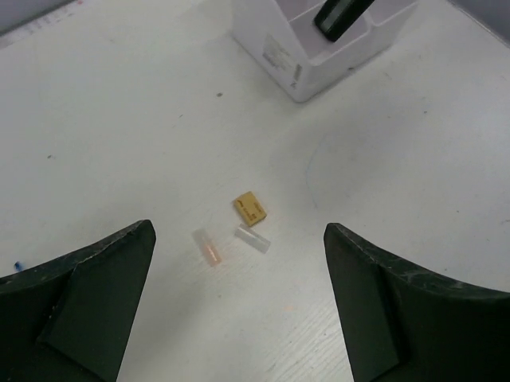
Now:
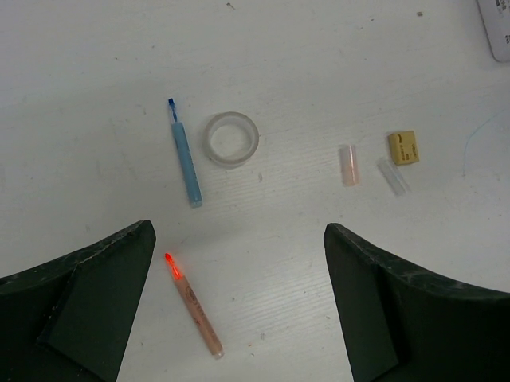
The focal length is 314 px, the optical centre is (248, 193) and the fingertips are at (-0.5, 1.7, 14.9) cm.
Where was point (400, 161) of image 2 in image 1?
[250, 222]
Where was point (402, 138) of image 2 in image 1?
[242, 202]
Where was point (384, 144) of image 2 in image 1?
[233, 212]
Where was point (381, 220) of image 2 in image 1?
[258, 282]
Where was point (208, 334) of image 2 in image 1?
out of view
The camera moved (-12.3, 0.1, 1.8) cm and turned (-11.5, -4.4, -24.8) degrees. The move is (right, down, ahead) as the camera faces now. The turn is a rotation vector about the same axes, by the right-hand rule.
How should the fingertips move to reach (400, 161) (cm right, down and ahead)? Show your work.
Match in image 1: (250, 222)
Lens distortion: small
Without the rotation = (250, 222) rotated by (11.5, 4.4, 24.8) degrees = (275, 164)
Shift in x = 275 − 400 = -125 px
Pixels from centre = 275 − 248 = 27 px
Depth = (focal length × move right − pixels from centre × move ahead) / shift = (314 × (-12.3) − 27 × 1.8) / (-125) = (-3862.2 − 48.6) / (-125) = -3910.8 / (-125) = 31.3 cm
Right of the camera = (x − centre x) × depth / focal length = (400 − 248) × 31.3 / 314 = 15.2 cm
Down from the camera = (y − centre y) × depth / focal length = (161 − 193) × 31.3 / 314 = -3.2 cm
From the fingertips = (right, down, depth) − fingertips = (15.2, -3.2, 31.3) − (-0.5, 1.7, 14.9) = (15.7, -4.9, 16.4) cm
Between the fingers? no
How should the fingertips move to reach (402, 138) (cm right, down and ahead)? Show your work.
Match in image 1: (242, 202)
Lens distortion: small
Without the rotation = (242, 202) rotated by (11.5, 4.4, 24.8) degrees = (276, 142)
Shift in x = 276 − 402 = -126 px
Pixels from centre = 276 − 248 = 28 px
Depth = (focal length × move right − pixels from centre × move ahead) / shift = (314 × (-12.3) − 28 × 1.8) / (-126) = (-3862.2 − 50.4) / (-126) = -3912.6 / (-126) = 31.1 cm
Right of the camera ≈ 15.3 cm
Down from the camera ≈ -5.6 cm
From the fingertips = (right, down, depth) − fingertips = (15.3, -5.6, 31.1) − (-0.5, 1.7, 14.9) = (15.8, -7.3, 16.2) cm
Between the fingers? no
